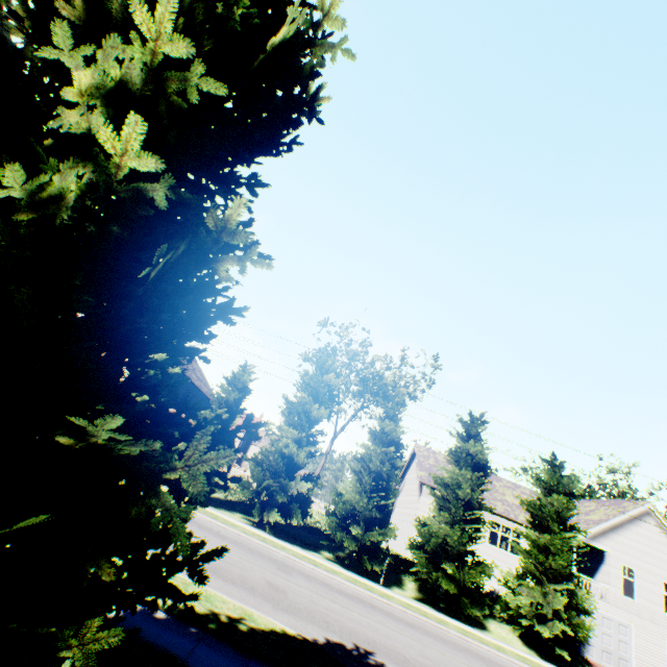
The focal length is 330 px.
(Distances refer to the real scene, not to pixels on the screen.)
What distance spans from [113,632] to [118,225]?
2.73m

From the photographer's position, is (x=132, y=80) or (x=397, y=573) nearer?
(x=132, y=80)

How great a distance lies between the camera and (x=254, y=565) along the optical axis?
11359mm

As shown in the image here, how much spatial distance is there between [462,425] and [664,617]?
19016mm

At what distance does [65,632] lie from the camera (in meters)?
2.04

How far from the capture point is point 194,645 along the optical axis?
5.07 m

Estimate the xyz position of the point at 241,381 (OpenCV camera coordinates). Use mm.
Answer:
(-6374, 3349, 23047)

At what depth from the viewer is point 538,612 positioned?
18016mm

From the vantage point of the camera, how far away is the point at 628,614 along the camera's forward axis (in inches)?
894

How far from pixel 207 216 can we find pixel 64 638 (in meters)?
2.89

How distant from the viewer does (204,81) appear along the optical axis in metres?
2.53

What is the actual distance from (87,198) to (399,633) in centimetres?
1419

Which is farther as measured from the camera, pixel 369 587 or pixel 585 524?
pixel 585 524

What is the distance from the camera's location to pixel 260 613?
24.0 ft

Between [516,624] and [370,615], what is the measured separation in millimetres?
13238

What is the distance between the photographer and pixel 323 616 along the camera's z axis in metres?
9.21

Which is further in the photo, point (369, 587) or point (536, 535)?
point (536, 535)

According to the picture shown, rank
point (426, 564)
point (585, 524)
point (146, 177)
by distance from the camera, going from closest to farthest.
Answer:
point (146, 177), point (426, 564), point (585, 524)

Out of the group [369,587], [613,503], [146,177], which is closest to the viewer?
[146,177]

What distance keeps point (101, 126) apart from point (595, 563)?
36325 mm

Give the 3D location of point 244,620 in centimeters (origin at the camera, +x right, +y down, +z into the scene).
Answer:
(-177, 570, 662)

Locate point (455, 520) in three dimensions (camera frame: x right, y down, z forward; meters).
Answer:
(7.19, 10.98, 19.58)

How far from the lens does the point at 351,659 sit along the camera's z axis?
23.8ft
